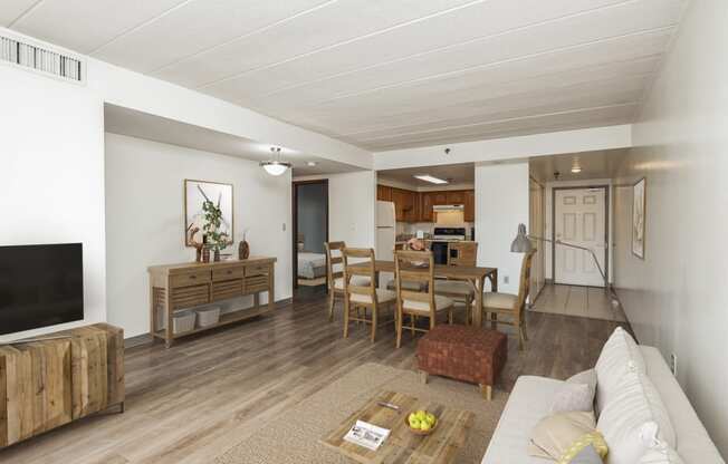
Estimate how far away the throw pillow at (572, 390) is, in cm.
160.8
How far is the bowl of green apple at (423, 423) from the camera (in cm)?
178.4
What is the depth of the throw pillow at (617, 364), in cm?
166.0
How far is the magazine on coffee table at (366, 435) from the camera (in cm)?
174.7
